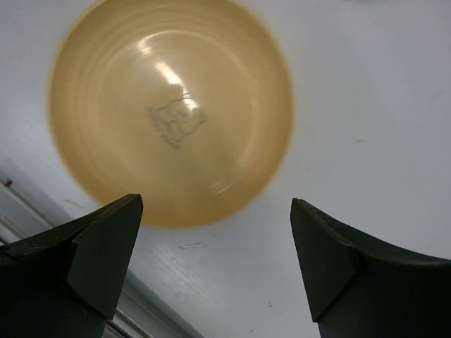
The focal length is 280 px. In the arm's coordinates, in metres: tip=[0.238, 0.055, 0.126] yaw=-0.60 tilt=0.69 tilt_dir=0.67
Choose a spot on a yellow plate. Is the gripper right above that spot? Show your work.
Yellow plate: pixel (171, 91)
Where the gripper would land: (190, 161)
Error right in the picture ≈ -0.015 m
Error up in the picture ≈ 0.063 m
Picture right, in the arm's axes = (cos(yaw), sin(yaw)) = (cos(-0.60), sin(-0.60)) = (0.825, -0.565)
Picture up, in the arm's axes = (-sin(yaw), cos(yaw)) = (0.565, 0.825)
Move = error right × picture right + error up × picture up = -0.015 × (0.825, -0.565) + 0.063 × (0.565, 0.825) = (0.023, 0.060) m
Goal = tip + move = (0.238, 0.055) + (0.023, 0.060) = (0.261, 0.115) m
Distance to move = √(0.023² + 0.060²) = 0.064 m
Lined up (within 0.02 m)? 0.064 ≥ 0.02, so no
